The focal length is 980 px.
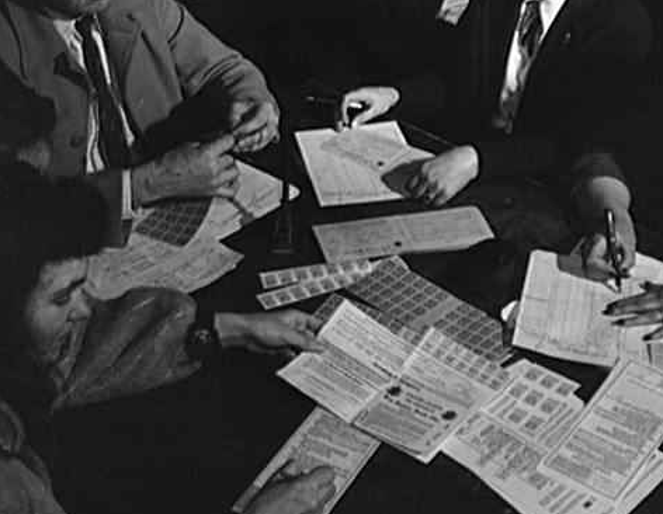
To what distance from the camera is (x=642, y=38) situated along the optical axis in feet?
5.31

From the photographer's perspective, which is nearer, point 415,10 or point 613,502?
point 613,502

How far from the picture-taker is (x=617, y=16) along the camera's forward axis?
165 cm

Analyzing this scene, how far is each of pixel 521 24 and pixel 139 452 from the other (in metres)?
1.07

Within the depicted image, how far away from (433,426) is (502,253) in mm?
408

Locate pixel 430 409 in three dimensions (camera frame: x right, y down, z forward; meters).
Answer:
(0.16, 0.24, 1.54)

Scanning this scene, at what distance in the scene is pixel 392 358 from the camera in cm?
162

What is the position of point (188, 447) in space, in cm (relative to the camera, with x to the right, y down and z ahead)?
(-23, 30, 155)

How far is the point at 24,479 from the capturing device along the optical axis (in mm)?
1400

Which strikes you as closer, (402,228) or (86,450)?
(86,450)

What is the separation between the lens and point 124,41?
1.78 metres

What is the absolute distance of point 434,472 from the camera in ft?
4.82

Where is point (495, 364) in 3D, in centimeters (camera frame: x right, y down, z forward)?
(27, 18, 160)

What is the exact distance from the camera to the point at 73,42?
1691 mm

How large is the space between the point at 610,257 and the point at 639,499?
47 cm

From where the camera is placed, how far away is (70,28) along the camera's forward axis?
1.67 meters

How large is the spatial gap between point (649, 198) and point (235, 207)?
766 mm

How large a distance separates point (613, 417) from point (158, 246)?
850mm

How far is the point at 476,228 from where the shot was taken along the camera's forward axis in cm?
185

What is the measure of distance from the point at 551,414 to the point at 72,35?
40.0 inches
